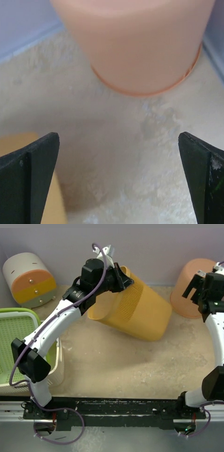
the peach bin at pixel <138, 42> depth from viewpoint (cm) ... 21.9
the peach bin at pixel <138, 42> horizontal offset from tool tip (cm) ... 2.1 to the right
